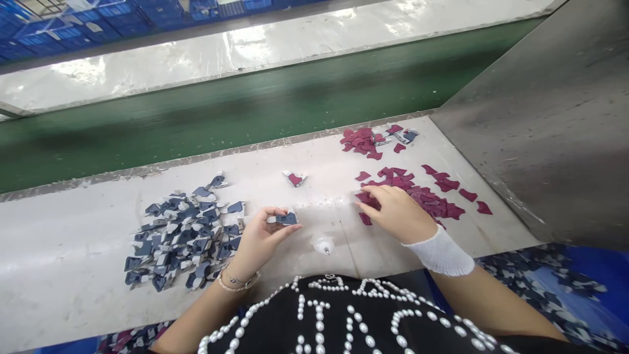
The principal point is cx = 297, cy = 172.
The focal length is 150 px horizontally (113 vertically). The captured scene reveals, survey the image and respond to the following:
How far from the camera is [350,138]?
394 mm

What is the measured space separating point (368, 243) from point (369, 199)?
0.11 meters

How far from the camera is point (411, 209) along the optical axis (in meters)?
0.23

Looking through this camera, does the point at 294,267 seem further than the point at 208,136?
No

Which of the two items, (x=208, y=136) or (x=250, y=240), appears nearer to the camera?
(x=250, y=240)

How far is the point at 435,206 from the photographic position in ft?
1.05

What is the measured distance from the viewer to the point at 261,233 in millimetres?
250

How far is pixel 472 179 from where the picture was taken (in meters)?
0.34

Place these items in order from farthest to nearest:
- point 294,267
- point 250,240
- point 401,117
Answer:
point 401,117 > point 294,267 > point 250,240

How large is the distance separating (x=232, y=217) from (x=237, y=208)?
2.8cm

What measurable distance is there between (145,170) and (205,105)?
1.055 feet

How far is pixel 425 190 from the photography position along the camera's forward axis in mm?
335

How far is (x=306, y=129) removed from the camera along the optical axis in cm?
43.2

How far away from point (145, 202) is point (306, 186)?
40.4 centimetres

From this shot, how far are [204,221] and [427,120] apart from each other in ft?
2.10

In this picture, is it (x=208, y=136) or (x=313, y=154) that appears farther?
(x=208, y=136)

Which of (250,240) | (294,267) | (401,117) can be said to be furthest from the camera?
(401,117)

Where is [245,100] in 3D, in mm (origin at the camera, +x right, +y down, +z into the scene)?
(-171, -315, 505)

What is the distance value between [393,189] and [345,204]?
0.351 ft

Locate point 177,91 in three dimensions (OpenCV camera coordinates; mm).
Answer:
(-437, -392, 555)

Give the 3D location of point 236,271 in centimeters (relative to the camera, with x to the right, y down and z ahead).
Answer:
(-9.1, 19.4, 22.7)

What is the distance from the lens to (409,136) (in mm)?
379

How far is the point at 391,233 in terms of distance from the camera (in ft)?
0.77
